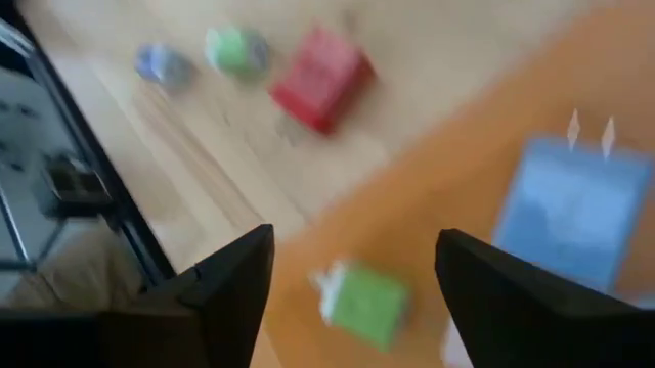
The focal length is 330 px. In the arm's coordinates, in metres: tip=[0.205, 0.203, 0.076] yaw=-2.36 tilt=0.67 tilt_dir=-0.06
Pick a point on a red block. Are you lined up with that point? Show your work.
Red block: at (331, 71)
Going straight down, the gripper lands at: (420, 231)
Gap right in the picture ≈ -0.045 m
Gap up in the picture ≈ 0.097 m
Picture right, in the arm's axes = (cos(yaw), sin(yaw)) = (cos(-2.36), sin(-2.36)) = (-0.710, -0.704)
Picture up, in the arm's axes = (-sin(yaw), cos(yaw)) = (0.704, -0.710)
Move = gap right × picture right + gap up × picture up = -0.045 × (-0.710, -0.704) + 0.097 × (0.704, -0.710) = (0.100, -0.037) m
Target = tip + move = (0.205, 0.203) + (0.100, -0.037) = (0.305, 0.166) m
Distance to move = √(0.100² + (-0.037)²) = 0.107 m
Lined up (within 0.02 m)? 0.107 ≥ 0.02, so no
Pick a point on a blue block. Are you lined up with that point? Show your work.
Blue block: at (574, 200)
Going straight down, the gripper lands at: (420, 231)
Gap right in the picture ≈ 0.070 m
Gap up in the picture ≈ 0.014 m
Picture right, in the arm's axes = (cos(yaw), sin(yaw)) = (cos(-2.36), sin(-2.36)) = (-0.710, -0.704)
Picture up, in the arm's axes = (-sin(yaw), cos(yaw)) = (0.704, -0.710)
Move = gap right × picture right + gap up × picture up = 0.070 × (-0.710, -0.704) + 0.014 × (0.704, -0.710) = (-0.040, -0.059) m
Target = tip + move = (0.205, 0.203) + (-0.040, -0.059) = (0.165, 0.144) m
Distance to move = √((-0.040)² + (-0.059)²) = 0.071 m
Lined up (within 0.02 m)? 0.071 ≥ 0.02, so no
